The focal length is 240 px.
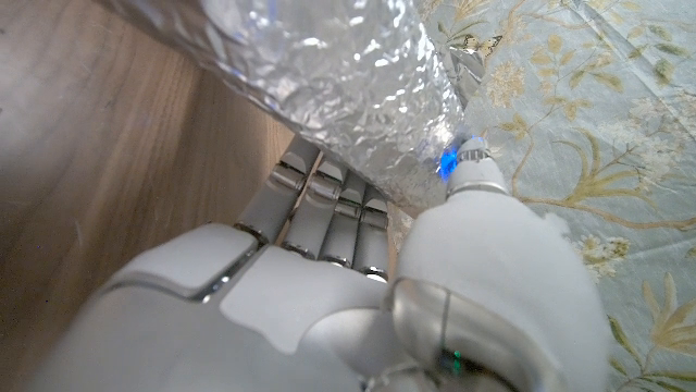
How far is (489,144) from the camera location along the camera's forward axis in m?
0.50

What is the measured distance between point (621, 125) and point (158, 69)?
2.112 feet

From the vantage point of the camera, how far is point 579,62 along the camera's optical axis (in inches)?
17.63

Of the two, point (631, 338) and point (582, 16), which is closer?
point (631, 338)

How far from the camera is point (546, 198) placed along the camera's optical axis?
1.429ft

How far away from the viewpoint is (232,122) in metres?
0.27

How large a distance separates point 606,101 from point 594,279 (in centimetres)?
28.0

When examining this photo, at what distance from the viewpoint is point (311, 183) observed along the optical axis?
114 millimetres

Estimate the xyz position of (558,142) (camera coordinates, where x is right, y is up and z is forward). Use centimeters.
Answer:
(37.4, 10.5, 43.9)

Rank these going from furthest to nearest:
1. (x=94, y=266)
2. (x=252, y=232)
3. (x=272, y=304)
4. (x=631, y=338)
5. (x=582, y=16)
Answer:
(x=582, y=16)
(x=631, y=338)
(x=94, y=266)
(x=252, y=232)
(x=272, y=304)

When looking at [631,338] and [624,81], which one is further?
[624,81]

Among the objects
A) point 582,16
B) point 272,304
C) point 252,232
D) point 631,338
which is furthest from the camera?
point 582,16

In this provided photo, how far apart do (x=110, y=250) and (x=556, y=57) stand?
27.26 inches

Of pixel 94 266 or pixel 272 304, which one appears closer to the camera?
pixel 272 304

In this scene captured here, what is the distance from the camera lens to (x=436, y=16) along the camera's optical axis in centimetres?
63.8

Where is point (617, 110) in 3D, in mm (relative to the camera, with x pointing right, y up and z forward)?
(445, 146, 406)

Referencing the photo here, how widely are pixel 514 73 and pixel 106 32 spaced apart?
0.63 m

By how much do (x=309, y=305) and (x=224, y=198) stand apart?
198 mm

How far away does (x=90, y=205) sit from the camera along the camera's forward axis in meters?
0.14

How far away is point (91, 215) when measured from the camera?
141mm

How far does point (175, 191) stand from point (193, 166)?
0.097 ft

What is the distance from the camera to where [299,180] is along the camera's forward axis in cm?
11.0

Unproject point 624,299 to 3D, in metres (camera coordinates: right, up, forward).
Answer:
(0.411, -0.133, 0.365)
